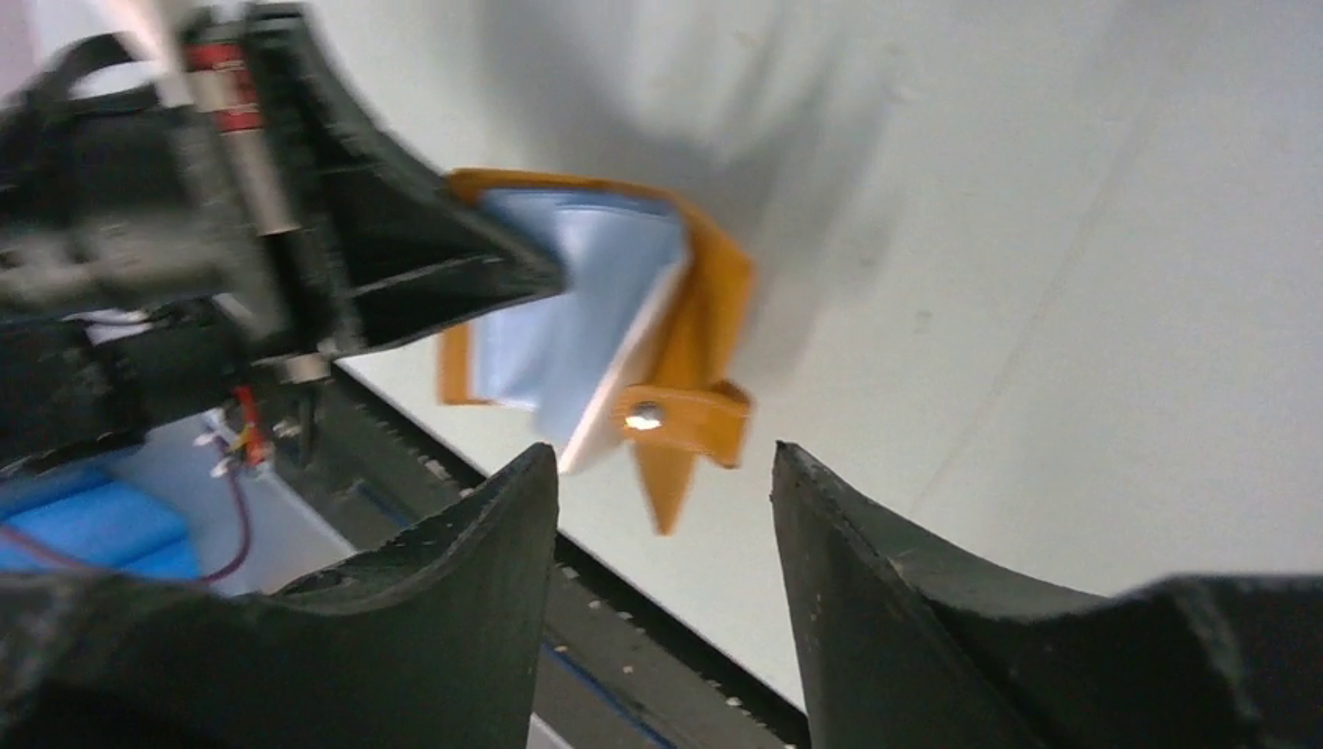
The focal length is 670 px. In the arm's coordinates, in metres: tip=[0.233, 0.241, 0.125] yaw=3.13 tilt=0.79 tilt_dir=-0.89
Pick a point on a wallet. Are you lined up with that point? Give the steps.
Wallet: pixel (640, 264)
Going straight down, the gripper lands at: (835, 346)
Error right in the image ~ -0.066 m
Error up in the image ~ 0.026 m
Image right, in the arm's axes = (cos(yaw), sin(yaw)) = (cos(3.13), sin(3.13)) = (-1.000, 0.012)
Image up, in the arm's axes = (-sin(yaw), cos(yaw)) = (-0.012, -1.000)
Move = error right * image right + error up * image up = -0.066 * (-1.000, 0.012) + 0.026 * (-0.012, -1.000) = (0.066, -0.027) m
Goal = tip + move = (0.233, 0.241) + (0.066, -0.027) = (0.299, 0.214) m
Length of the move = sqrt(0.066**2 + (-0.027)**2) = 0.071 m
Lined up (within 0.02 m)? 0.071 >= 0.02, so no
